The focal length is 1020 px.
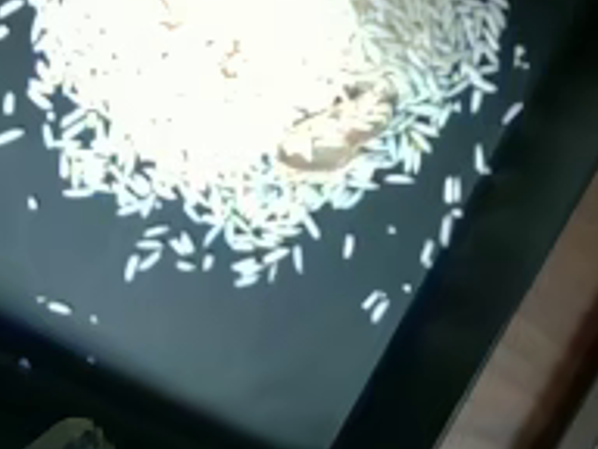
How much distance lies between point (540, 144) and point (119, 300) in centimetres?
10.3

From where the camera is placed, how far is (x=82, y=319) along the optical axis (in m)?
0.243

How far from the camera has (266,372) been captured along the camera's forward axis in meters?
0.244

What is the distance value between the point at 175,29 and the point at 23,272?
0.220 feet

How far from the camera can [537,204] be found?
0.213 metres

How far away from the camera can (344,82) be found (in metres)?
0.223

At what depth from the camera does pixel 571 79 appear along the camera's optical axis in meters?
0.217

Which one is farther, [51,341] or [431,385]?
[51,341]

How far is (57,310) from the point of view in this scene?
0.242m

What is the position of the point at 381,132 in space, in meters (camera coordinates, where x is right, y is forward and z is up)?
(0.019, 0.227, 0.021)

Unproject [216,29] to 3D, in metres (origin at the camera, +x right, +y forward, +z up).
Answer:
(-0.018, 0.221, 0.043)

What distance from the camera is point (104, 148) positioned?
0.231m

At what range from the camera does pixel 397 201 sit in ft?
0.761

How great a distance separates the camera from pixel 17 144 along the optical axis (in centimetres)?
23.2

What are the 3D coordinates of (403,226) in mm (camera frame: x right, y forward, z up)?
(24, 233, 0)

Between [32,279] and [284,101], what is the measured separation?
72 mm

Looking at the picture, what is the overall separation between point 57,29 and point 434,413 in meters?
0.115

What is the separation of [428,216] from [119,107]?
0.242 feet

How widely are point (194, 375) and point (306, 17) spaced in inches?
3.47
